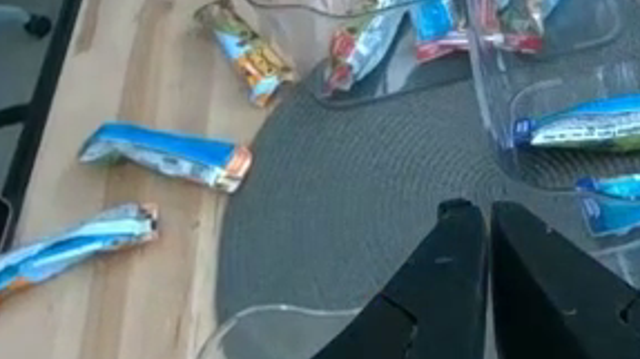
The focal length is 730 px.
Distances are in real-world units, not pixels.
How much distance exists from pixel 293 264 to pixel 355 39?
17.4 centimetres

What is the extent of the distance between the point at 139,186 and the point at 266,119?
0.100m

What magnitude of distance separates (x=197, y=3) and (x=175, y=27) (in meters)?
0.032

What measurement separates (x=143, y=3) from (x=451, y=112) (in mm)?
328

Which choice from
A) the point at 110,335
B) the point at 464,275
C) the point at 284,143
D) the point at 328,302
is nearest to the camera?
the point at 464,275

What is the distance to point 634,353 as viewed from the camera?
0.061m

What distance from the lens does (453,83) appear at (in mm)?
502

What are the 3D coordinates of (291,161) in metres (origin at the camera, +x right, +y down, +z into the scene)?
(-0.018, -0.013, 0.508)

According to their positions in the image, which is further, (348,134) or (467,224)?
(348,134)

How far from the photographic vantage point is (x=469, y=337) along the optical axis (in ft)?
0.216

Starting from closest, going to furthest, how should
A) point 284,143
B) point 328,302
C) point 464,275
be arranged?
point 464,275, point 328,302, point 284,143

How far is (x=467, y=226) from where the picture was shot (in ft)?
0.307

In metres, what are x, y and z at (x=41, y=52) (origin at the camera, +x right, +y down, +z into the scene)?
(-0.763, -0.359, 2.127)

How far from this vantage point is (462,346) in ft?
0.211

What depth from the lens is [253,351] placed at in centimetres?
43.6

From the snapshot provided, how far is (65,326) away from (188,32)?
0.851 ft

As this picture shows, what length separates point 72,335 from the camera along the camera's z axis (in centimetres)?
48.6

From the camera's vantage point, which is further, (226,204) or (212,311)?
(226,204)

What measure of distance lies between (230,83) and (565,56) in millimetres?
254

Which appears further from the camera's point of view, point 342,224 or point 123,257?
point 123,257

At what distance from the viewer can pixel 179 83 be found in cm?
59.2

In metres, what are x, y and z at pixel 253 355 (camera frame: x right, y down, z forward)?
(-0.036, 0.099, 0.434)

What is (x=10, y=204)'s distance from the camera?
1.871 ft
